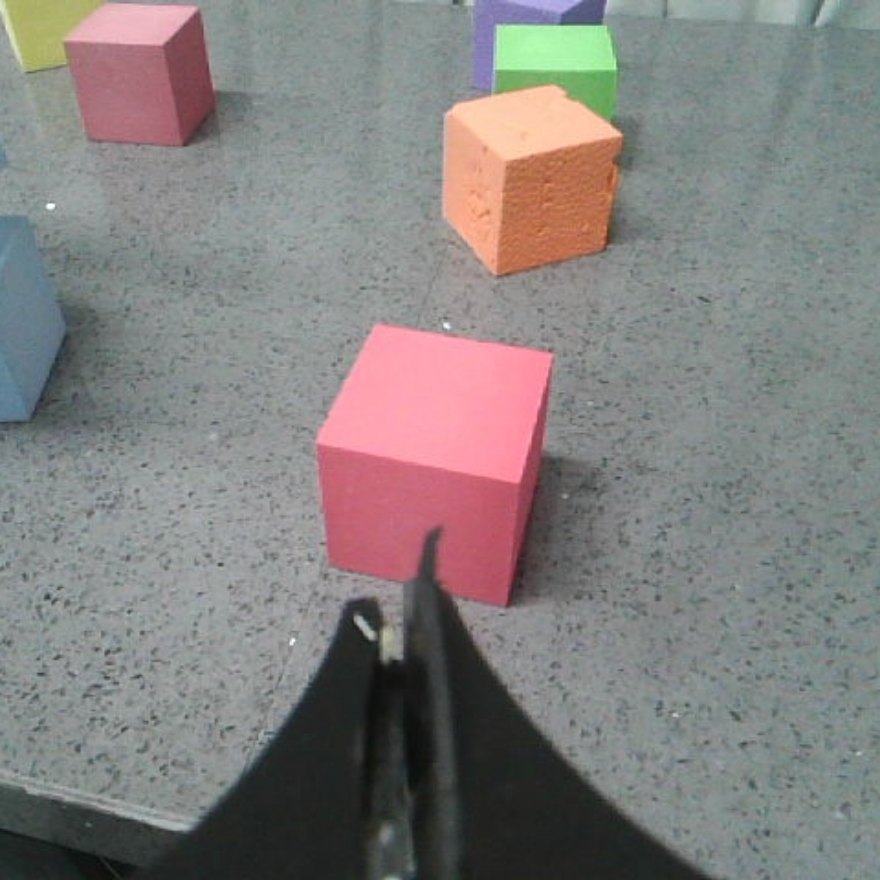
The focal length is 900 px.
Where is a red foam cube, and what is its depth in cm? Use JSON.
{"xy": [435, 461], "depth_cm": 25.9}
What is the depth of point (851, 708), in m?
0.264
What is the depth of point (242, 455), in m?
0.347
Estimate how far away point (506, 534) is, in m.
0.267
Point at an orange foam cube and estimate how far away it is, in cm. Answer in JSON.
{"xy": [530, 178], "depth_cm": 40.0}
